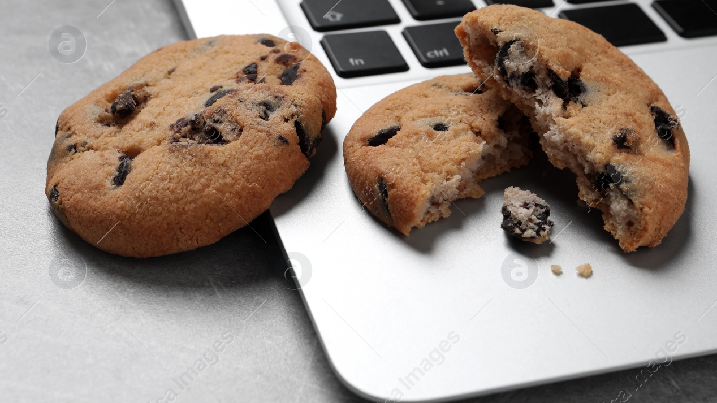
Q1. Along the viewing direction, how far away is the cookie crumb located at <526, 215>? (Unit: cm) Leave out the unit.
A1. 22.0

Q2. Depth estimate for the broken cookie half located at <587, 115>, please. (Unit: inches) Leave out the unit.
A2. 8.9

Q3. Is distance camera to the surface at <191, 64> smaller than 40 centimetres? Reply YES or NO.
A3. YES

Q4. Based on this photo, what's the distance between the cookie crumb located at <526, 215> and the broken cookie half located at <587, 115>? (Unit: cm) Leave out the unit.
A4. 2.4

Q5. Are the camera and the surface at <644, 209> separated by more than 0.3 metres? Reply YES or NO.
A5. NO

